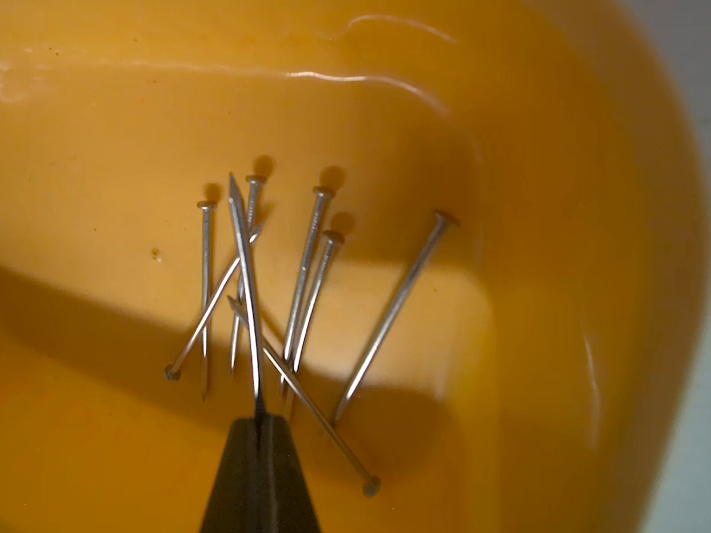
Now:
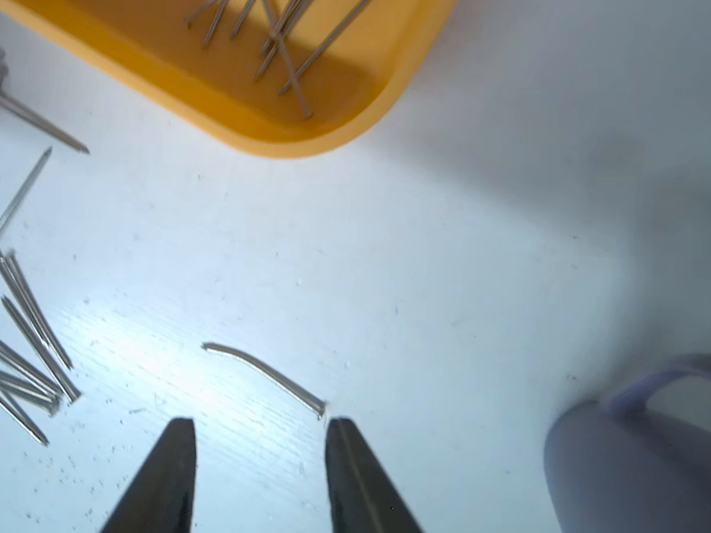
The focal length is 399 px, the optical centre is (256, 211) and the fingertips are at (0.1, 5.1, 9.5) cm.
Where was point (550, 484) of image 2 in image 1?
out of view
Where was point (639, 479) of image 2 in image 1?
out of view
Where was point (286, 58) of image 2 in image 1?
[306, 402]
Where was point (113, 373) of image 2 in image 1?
out of view
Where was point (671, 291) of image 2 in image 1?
out of view
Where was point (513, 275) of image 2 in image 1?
out of view
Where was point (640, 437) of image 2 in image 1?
out of view
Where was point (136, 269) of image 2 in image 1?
out of view
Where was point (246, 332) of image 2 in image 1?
out of view
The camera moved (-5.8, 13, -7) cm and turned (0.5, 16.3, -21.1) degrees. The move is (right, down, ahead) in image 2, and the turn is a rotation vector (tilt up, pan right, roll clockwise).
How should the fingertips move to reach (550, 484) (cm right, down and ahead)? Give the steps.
Same point in image 1: out of view, so can't triangulate
Depth by eye: about 18.9 cm
Right of the camera: about 14.0 cm
Down from the camera: about 12.1 cm
Offset = (right, down, depth) - fingertips = (14.0, 12.1, 18.9) - (0.1, 5.1, 9.5) = (13.9, 7.0, 9.4) cm
Between the fingers? no
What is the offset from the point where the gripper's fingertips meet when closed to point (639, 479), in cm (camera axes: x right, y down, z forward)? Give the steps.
Same point in image 1: out of view, so can't triangulate
Depth by eye: about 14.8 cm
Right of the camera: about 14.3 cm
Down from the camera: about 9.3 cm
Offset = (right, down, depth) - fingertips = (14.3, 9.3, 14.8) - (0.1, 5.1, 9.5) = (14.2, 4.2, 5.3) cm
Between the fingers? no
